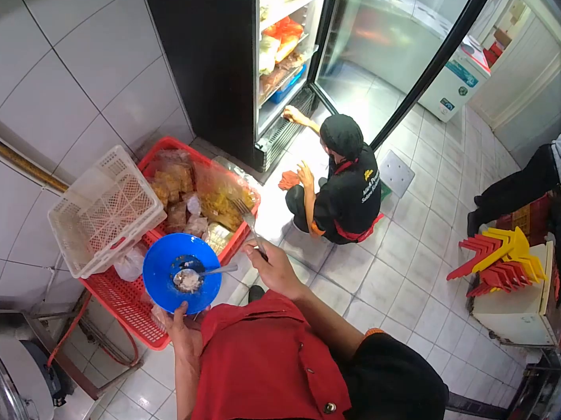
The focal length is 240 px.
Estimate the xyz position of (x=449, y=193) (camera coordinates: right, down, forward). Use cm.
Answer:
(153.0, -14.7, 179.8)

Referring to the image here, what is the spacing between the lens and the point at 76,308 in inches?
43.60

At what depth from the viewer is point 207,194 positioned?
113.1 cm

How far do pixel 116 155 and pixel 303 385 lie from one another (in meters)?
1.05

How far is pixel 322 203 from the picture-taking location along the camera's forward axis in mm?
1108

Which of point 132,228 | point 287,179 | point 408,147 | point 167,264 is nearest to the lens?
point 167,264

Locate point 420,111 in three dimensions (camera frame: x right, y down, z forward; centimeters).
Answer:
(147.4, -98.9, 205.4)

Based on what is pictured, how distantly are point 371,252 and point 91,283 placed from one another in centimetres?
174.8

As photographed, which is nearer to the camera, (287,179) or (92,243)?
(92,243)

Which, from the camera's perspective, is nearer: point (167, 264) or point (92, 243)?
point (167, 264)

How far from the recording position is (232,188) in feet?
3.43

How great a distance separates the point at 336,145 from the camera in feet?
3.14

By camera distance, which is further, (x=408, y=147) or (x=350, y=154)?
(x=408, y=147)

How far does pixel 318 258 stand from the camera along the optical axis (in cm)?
152.5

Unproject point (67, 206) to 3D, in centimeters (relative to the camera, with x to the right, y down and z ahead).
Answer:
(-93.1, -1.5, 77.1)

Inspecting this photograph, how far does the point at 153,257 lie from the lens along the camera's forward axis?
43.3cm

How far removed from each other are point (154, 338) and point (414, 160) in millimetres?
2217

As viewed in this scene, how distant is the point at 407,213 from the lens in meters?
1.70

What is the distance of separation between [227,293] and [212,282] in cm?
98.4

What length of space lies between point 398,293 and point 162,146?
1.72 metres

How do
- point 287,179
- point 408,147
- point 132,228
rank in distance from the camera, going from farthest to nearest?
point 408,147 → point 287,179 → point 132,228

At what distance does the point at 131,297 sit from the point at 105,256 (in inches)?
19.04

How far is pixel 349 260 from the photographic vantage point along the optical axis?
5.080 ft
